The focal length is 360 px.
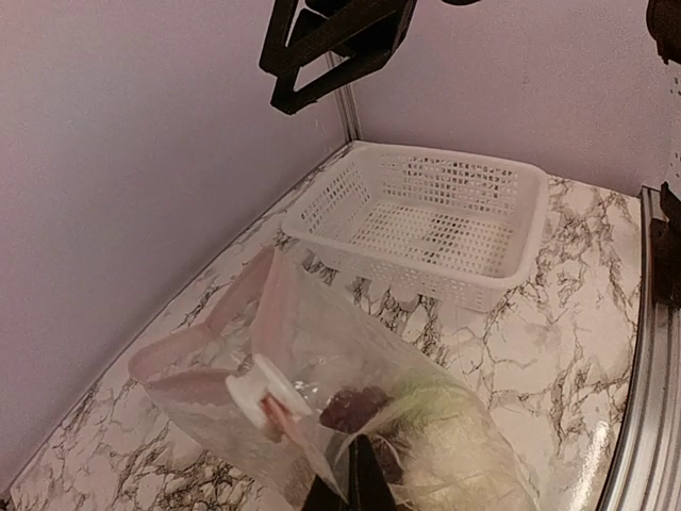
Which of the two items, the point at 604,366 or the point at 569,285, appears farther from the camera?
the point at 569,285

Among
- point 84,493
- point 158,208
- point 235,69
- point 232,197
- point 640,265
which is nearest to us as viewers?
point 84,493

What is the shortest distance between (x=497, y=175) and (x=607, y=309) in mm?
268

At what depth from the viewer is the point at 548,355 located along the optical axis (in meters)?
0.388

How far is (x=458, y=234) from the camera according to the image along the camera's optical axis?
570 mm

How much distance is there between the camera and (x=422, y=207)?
0.641m

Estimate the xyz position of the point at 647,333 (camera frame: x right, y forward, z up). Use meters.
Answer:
(0.404, 0.360, -0.096)

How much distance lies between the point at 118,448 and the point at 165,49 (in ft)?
2.076

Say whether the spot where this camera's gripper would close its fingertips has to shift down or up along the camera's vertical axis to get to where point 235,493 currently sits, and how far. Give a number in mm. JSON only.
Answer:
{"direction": "down", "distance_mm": 215}

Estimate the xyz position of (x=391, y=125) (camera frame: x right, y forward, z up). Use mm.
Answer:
(109, 849, 342)

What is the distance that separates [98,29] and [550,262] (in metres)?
0.781

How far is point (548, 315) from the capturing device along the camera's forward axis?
42.6 cm

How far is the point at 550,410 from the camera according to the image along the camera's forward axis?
0.339 metres

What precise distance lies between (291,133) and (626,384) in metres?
0.776

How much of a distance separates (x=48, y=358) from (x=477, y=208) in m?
0.777

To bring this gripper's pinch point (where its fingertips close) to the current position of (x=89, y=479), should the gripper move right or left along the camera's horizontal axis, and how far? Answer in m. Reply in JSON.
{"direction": "left", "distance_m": 0.381}

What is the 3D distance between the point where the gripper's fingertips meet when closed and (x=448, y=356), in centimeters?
35.9

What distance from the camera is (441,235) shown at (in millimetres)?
577

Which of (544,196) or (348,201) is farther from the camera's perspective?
(348,201)

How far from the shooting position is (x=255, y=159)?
71.4cm

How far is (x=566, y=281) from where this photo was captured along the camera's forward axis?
1.498 ft

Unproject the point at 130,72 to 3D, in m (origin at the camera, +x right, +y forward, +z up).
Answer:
(-0.346, 0.446, 0.302)

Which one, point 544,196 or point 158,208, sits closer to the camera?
point 544,196

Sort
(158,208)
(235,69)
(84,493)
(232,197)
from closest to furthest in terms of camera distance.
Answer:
(84,493)
(158,208)
(235,69)
(232,197)

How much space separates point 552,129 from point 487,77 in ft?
0.555

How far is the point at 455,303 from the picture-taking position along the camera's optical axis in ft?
1.523

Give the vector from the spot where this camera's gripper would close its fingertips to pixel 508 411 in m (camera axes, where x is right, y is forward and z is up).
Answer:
(0.180, 0.260, -0.114)
